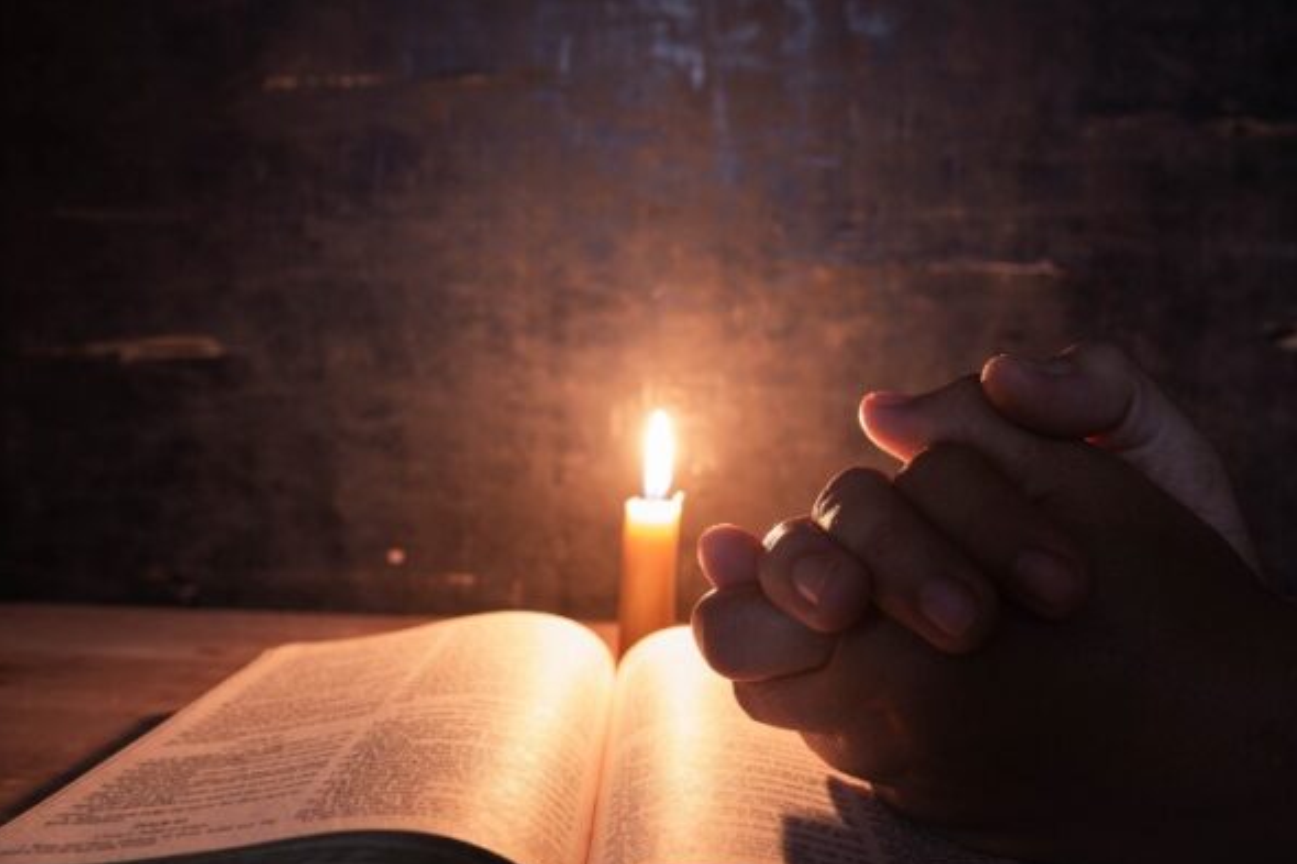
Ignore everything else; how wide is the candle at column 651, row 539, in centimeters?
1.3 centimeters
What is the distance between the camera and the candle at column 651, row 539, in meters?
0.347 meters
